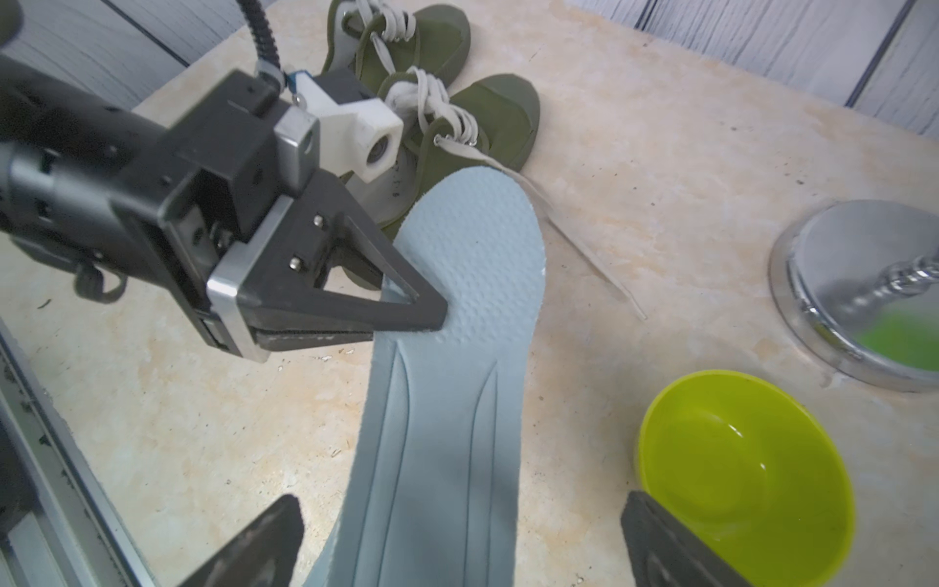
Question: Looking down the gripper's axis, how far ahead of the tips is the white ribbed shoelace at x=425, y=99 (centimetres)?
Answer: 24.2 cm.

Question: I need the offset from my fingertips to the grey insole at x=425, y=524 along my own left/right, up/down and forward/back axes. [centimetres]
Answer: Left: 1.4 cm, down: 1.9 cm and forward: 0.4 cm.

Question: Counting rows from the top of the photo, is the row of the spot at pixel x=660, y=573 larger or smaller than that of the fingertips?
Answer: Larger.

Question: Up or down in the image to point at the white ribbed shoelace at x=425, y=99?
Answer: Up.

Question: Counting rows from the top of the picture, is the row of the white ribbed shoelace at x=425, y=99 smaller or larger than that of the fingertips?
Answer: Smaller.

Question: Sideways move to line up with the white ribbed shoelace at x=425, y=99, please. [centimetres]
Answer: Left: 3.4 cm.

